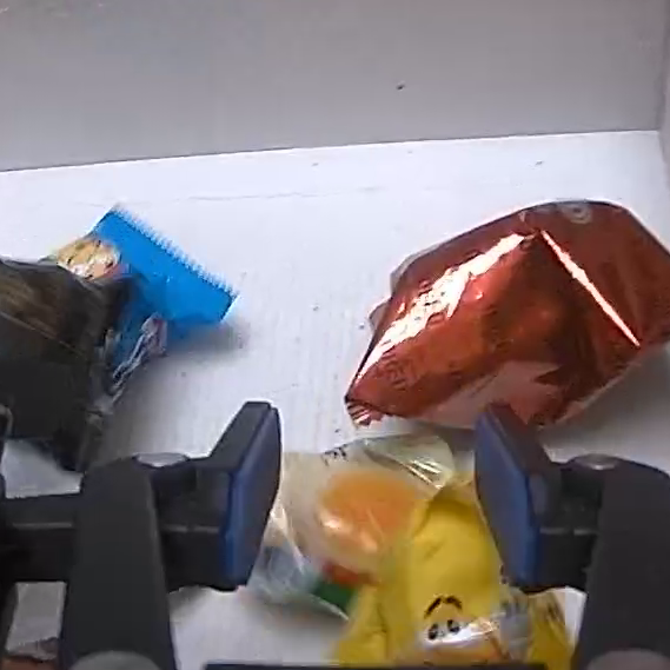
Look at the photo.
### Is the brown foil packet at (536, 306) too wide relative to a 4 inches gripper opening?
No

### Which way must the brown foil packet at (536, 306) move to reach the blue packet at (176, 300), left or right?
left

